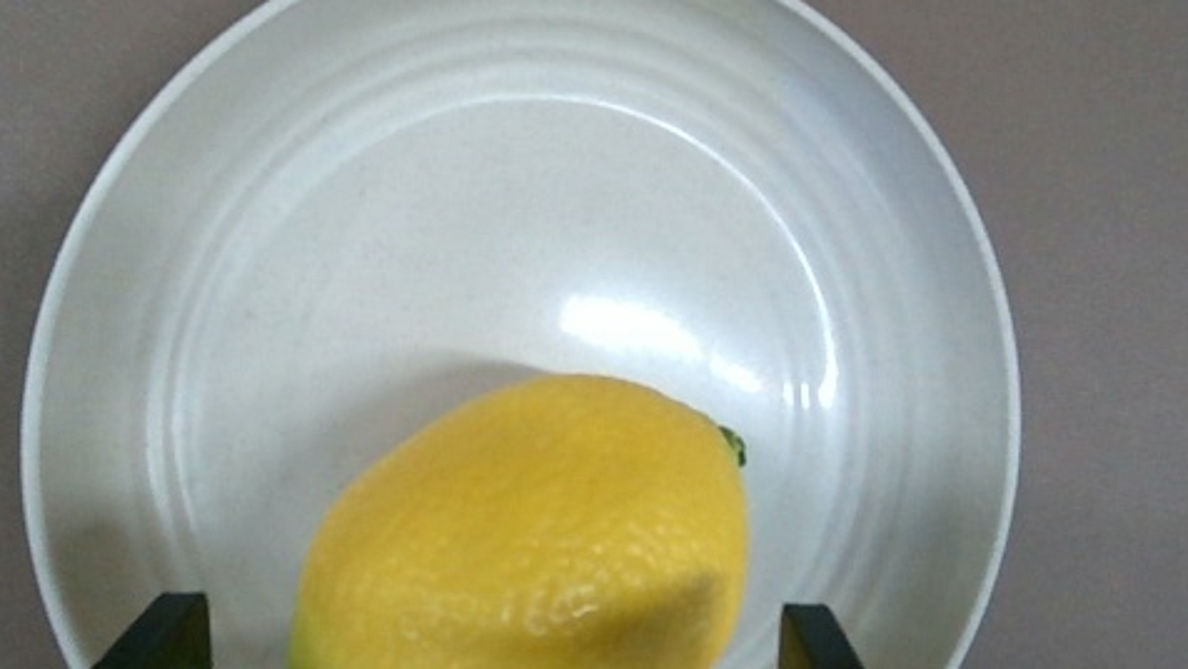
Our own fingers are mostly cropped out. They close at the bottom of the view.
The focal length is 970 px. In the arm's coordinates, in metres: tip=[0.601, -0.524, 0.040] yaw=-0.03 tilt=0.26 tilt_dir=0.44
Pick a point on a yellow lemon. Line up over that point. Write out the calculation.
Yellow lemon: at (525, 585)
Going straight down, the gripper lands at: (496, 648)
Gap right in the image: about 0.002 m
Gap up in the image: about 0.016 m
Image right, in the arm's axes = (cos(yaw), sin(yaw)) = (cos(-0.03), sin(-0.03)) = (1.000, -0.030)
Image up, in the arm's axes = (-sin(yaw), cos(yaw)) = (0.030, 1.000)
Move = gap right * image right + gap up * image up = 0.002 * (1.000, -0.030) + 0.016 * (0.030, 1.000) = (0.002, 0.016) m
New position = tip + move = (0.601, -0.524) + (0.002, 0.016) = (0.603, -0.508) m
Length of the move = sqrt(0.002^2 + 0.016^2) = 0.016 m
Lined up already (within 0.02 m)? 0.016 < 0.02, so yes
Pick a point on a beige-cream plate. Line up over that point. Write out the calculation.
Beige-cream plate: at (500, 123)
Going straight down, the gripper lands at: (496, 648)
Gap right in the image: about 0.008 m
Gap up in the image: about 0.097 m
Image right, in the arm's axes = (cos(yaw), sin(yaw)) = (cos(-0.03), sin(-0.03)) = (1.000, -0.030)
Image up, in the arm's axes = (-sin(yaw), cos(yaw)) = (0.030, 1.000)
Move = gap right * image right + gap up * image up = 0.008 * (1.000, -0.030) + 0.097 * (0.030, 1.000) = (0.011, 0.097) m
New position = tip + move = (0.601, -0.524) + (0.011, 0.097) = (0.612, -0.427) m
Length of the move = sqrt(0.011^2 + 0.097^2) = 0.098 m
Lined up already (within 0.02 m)? 0.098 >= 0.02, so no
